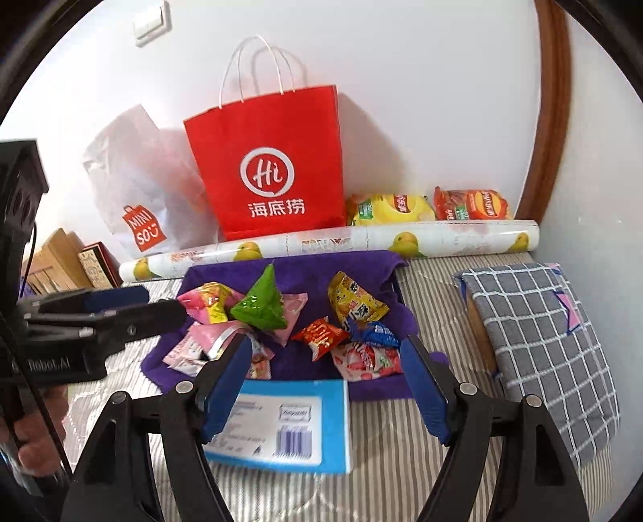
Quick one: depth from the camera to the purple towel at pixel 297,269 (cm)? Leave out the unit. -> 38.1
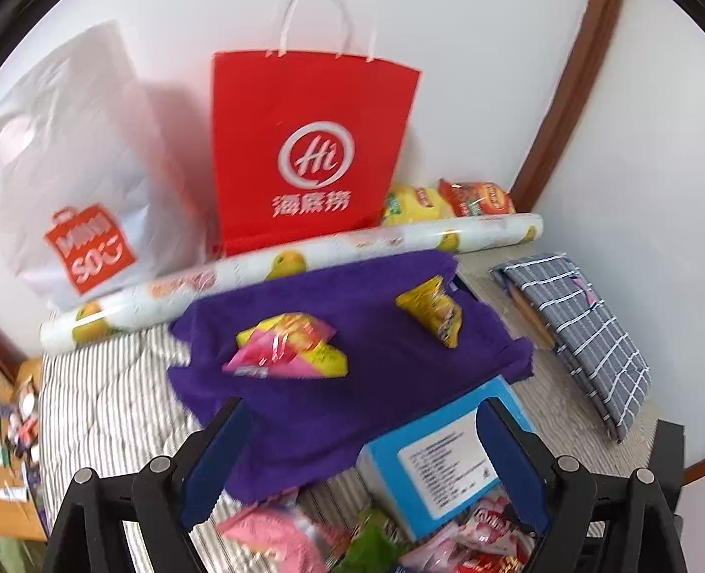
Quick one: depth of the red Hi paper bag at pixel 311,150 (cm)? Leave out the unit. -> 31.2
